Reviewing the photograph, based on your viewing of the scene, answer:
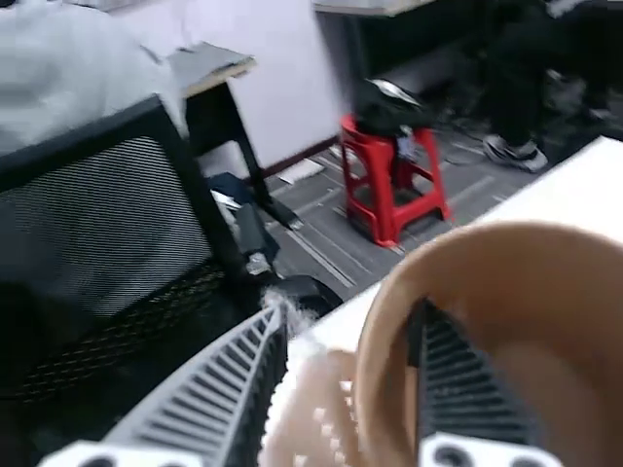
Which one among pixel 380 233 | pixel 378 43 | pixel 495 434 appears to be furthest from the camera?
pixel 378 43

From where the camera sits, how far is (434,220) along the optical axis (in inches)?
56.36

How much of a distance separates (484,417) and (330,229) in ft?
4.664

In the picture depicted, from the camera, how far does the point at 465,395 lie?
0.085 m

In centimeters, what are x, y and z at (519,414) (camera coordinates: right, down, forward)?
(3.9, 3.4, 8.0)

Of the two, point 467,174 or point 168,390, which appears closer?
point 168,390

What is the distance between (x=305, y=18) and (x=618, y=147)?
144.1 centimetres

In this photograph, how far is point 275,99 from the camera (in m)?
1.785

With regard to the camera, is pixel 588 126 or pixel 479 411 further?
pixel 588 126

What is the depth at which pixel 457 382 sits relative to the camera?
0.290 feet

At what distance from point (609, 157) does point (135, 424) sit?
53.2 cm

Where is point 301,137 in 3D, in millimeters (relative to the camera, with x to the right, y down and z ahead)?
(0, -391, 1916)

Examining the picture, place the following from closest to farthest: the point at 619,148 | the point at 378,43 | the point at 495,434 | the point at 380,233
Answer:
1. the point at 495,434
2. the point at 619,148
3. the point at 380,233
4. the point at 378,43

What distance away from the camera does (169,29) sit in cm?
148.9

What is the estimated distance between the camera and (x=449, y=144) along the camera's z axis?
68.22 inches

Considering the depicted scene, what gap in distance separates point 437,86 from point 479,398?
6.903 feet

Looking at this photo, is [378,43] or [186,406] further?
[378,43]

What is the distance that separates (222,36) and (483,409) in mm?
1685

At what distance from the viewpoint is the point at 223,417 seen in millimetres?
84

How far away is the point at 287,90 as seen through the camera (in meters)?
1.796

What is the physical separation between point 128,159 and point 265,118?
137.9cm

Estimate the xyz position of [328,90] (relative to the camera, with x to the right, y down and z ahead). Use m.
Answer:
(0.116, -0.580, 1.876)

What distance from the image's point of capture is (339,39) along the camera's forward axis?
1.785 meters
